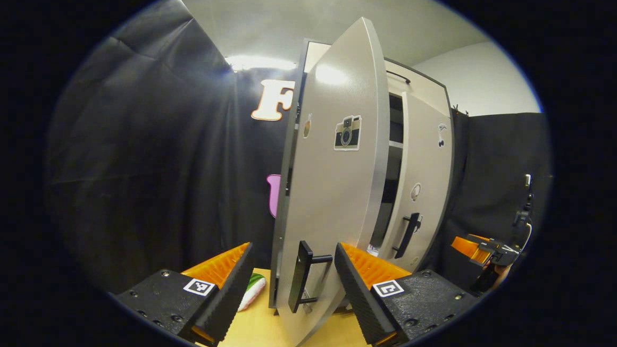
<question>How much farther from the viewer is the point at 192,118 than the point at 370,277? Tell me briefly.</question>
<answer>The point at 192,118 sits deeper in the scene than the point at 370,277, by 51.6 cm.</answer>
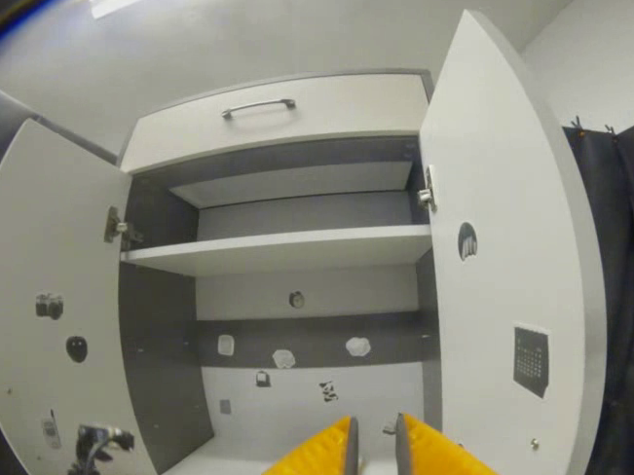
<question>How much farther from the viewer is the point at 458,234 than the point at 560,456? Tell me briefly.</question>
<answer>The point at 458,234 sits deeper in the scene than the point at 560,456, by 19.8 cm.</answer>
